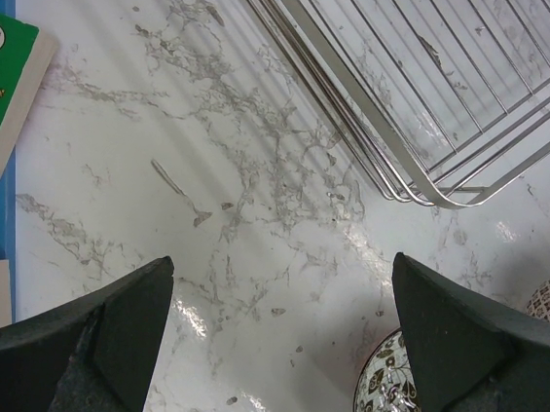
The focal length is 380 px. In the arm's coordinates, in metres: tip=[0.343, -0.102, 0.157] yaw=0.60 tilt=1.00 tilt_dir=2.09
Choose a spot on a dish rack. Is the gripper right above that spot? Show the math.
Dish rack: pixel (446, 83)
Spot straight below the gripper: (263, 262)
Gap right in the picture ≈ 0.160 m
Gap up in the picture ≈ 0.152 m
Picture right, in the arm's axes = (cos(yaw), sin(yaw)) = (cos(0.60), sin(0.60)) = (0.825, 0.565)
Picture up, in the arm's axes = (-sin(yaw), cos(yaw)) = (-0.565, 0.825)
Move = gap right * picture right + gap up * picture up = 0.160 * (0.825, 0.565) + 0.152 * (-0.565, 0.825) = (0.046, 0.216) m
New position = tip + move = (0.343, -0.102) + (0.046, 0.216) = (0.389, 0.114) m
Distance to move = sqrt(0.046^2 + 0.216^2) = 0.221 m
Lined up (within 0.02 m)? 0.221 >= 0.02, so no
